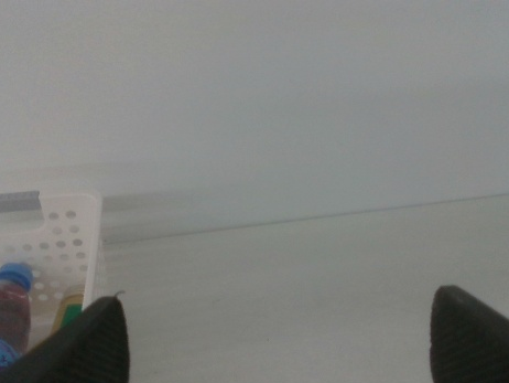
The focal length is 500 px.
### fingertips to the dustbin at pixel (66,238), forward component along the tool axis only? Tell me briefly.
Still 0.338 m.

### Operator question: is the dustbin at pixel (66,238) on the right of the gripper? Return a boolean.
False

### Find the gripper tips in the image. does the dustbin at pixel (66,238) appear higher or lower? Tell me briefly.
The dustbin at pixel (66,238) is higher in the image.

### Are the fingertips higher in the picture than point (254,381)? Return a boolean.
True.

